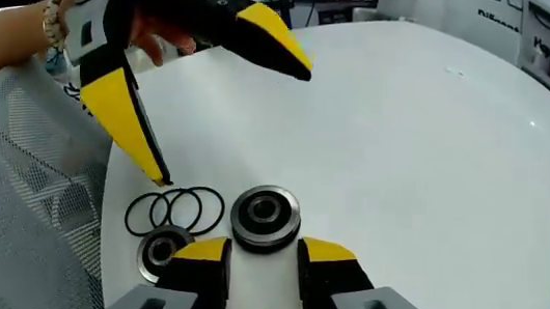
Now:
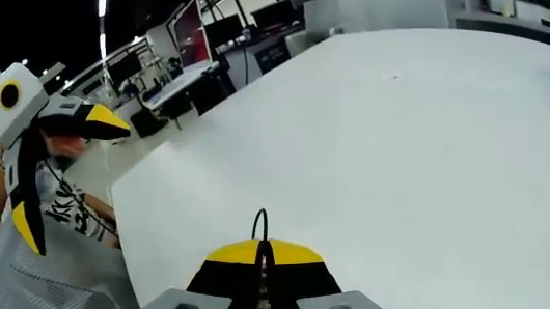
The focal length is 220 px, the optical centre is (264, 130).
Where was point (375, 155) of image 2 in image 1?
[431, 130]
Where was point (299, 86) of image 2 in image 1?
[362, 45]
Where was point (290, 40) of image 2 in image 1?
[357, 12]
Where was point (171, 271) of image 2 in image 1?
hidden
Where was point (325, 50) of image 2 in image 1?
[394, 27]
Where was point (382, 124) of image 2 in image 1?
[442, 107]
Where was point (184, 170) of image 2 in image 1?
[215, 78]
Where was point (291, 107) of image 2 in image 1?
[349, 58]
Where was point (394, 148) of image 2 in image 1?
[451, 133]
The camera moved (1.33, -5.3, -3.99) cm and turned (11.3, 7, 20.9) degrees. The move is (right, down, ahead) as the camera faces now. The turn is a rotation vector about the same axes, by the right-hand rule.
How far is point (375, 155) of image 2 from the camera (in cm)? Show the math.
In image 1: (431, 130)
Lens distortion: too large to triangulate
Depth by eye ≈ 25.4 cm
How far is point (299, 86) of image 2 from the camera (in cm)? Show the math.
In image 1: (362, 45)
Lens distortion: too large to triangulate
Depth by eye ≈ 56.1 cm
